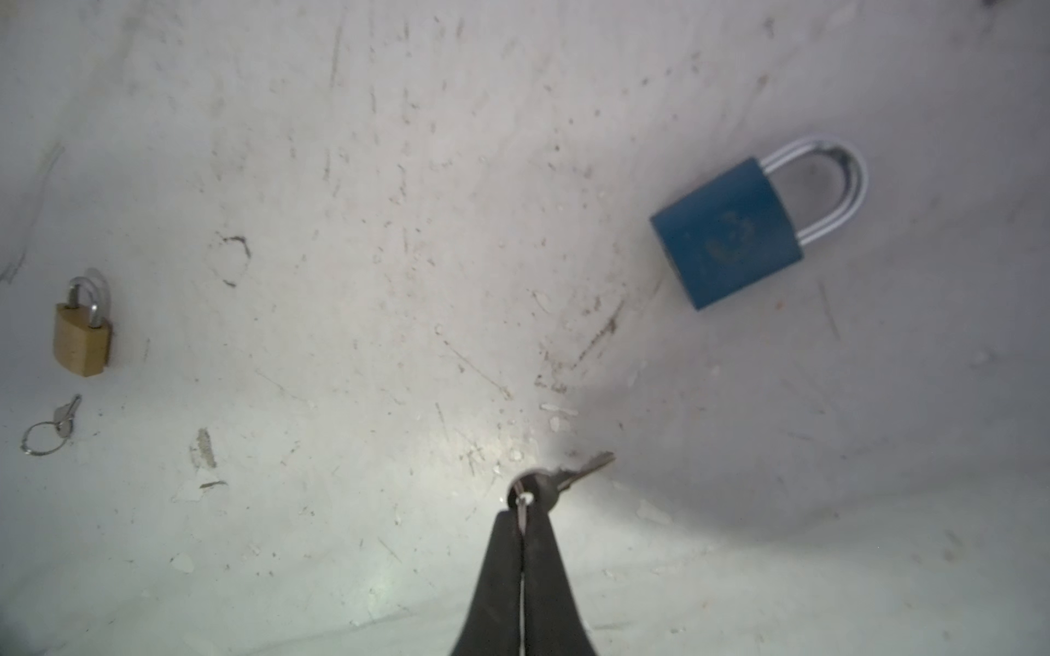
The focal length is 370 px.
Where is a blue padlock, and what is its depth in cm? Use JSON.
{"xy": [730, 240], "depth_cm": 8.4}
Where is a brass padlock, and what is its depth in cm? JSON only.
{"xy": [82, 326], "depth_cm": 16.7}
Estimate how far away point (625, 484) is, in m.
0.110
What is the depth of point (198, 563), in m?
0.183
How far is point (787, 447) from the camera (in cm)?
9.5
